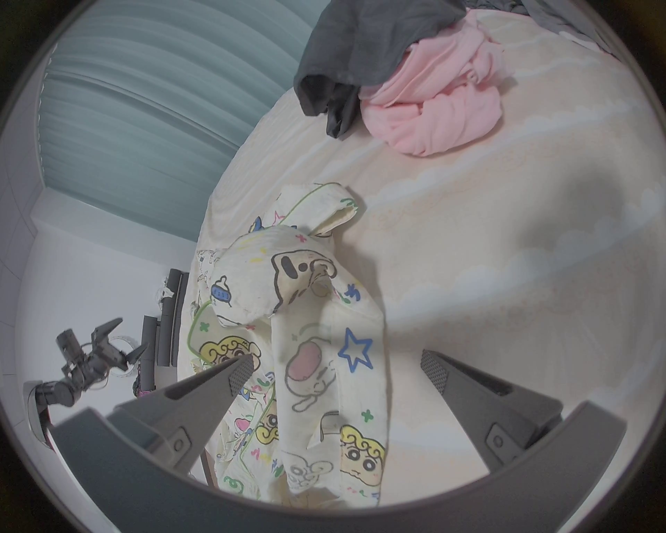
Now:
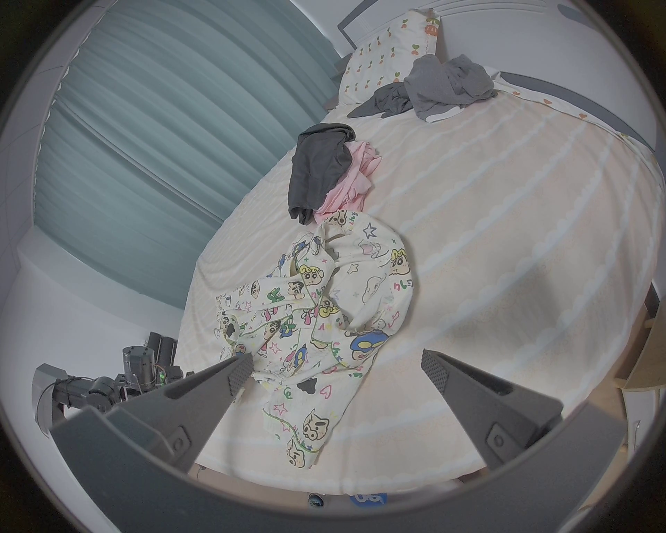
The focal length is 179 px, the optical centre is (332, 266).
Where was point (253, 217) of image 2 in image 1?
[266, 138]
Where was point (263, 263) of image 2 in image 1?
[262, 209]
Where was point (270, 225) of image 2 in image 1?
[281, 145]
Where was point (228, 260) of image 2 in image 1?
[231, 198]
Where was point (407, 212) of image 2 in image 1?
out of view
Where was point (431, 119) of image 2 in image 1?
out of view
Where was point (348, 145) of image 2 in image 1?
out of view
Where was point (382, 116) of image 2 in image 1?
out of view
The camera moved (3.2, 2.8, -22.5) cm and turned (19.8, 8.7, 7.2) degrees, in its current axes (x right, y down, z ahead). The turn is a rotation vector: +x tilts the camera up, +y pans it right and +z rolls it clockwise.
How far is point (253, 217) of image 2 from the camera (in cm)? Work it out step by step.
Match in image 1: (266, 138)
Lens distortion: too large to triangulate
Depth by eye ~ 78.0 cm
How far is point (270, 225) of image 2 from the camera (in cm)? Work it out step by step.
Match in image 1: (281, 145)
Lens distortion: too large to triangulate
Depth by eye ~ 60.2 cm
